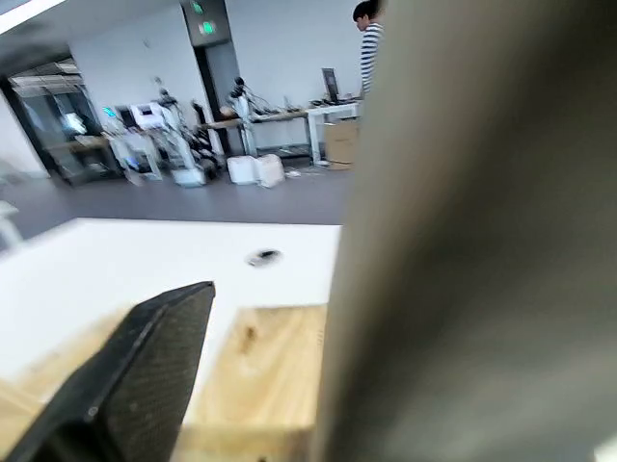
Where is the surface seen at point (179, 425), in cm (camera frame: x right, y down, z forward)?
(-3.3, 4.5, 7.6)

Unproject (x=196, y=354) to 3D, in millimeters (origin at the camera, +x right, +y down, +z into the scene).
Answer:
(-33, 30, 87)

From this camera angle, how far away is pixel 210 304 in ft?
0.32

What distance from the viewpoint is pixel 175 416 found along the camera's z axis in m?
0.07

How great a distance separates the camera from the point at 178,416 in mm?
76

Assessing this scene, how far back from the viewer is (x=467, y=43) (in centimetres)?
6.1

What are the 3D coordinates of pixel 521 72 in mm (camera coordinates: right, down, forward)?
(43, -36, 58)

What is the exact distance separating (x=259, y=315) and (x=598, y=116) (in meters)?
0.30

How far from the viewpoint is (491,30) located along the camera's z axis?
0.06 metres

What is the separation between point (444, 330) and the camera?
6.0 centimetres

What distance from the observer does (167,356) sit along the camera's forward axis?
0.07m

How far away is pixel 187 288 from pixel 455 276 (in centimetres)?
7.1

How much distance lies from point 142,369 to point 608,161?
0.11m

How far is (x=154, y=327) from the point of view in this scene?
0.07 meters

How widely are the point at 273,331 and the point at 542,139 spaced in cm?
26.6

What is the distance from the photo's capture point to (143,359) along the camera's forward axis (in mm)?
61
